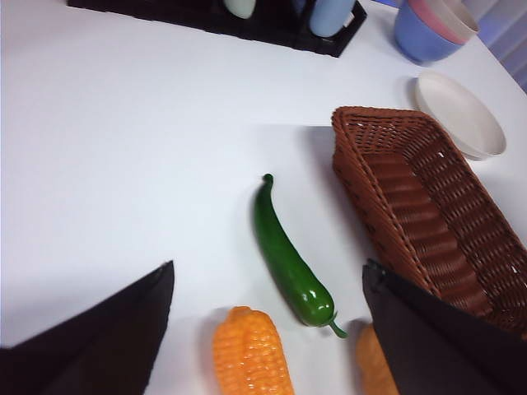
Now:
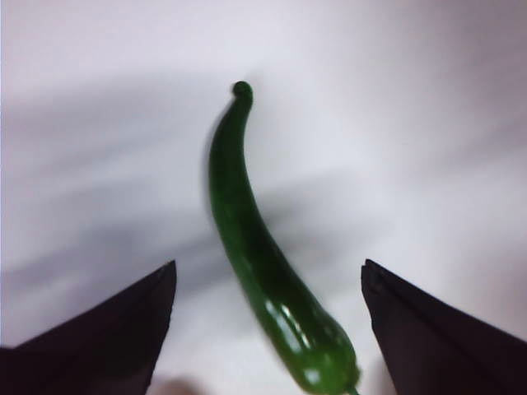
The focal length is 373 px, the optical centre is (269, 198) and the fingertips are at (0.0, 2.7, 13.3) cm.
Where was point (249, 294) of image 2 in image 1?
[275, 277]
